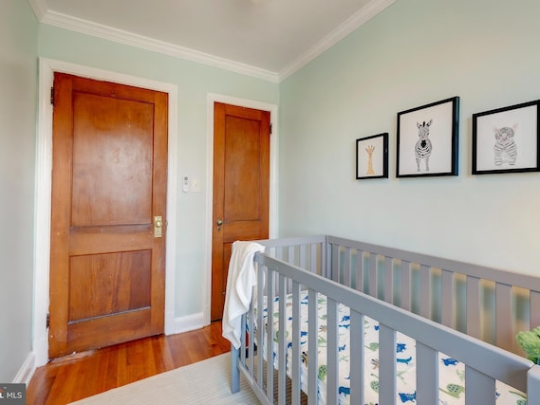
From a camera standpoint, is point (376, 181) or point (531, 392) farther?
point (376, 181)

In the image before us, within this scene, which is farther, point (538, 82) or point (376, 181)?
point (376, 181)

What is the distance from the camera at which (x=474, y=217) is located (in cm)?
131

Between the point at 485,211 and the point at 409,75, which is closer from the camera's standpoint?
the point at 485,211

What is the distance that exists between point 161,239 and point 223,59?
5.59 ft

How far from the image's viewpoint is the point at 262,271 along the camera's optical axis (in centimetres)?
143

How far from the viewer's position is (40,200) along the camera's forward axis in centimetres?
182

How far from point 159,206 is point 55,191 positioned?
71cm

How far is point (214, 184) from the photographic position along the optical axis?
8.14 feet

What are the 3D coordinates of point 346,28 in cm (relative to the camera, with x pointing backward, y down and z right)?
(-195, -125, 55)

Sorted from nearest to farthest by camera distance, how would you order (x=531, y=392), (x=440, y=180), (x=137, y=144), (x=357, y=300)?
(x=531, y=392) < (x=357, y=300) < (x=440, y=180) < (x=137, y=144)

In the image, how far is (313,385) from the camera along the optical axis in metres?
1.02

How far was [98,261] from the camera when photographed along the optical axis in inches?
80.0

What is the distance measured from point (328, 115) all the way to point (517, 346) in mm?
1755

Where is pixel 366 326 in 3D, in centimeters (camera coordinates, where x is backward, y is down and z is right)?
(-141, 64, 50)

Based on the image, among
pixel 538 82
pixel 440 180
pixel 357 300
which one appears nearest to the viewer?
pixel 357 300

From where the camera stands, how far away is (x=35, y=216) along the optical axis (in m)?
1.81

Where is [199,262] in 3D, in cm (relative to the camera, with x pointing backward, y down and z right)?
(-242, 54, -64)

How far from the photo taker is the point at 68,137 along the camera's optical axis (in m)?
1.91

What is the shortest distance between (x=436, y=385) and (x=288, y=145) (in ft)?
7.43

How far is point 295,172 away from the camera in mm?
2577

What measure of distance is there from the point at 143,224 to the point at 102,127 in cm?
80

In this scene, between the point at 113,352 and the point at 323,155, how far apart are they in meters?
2.24
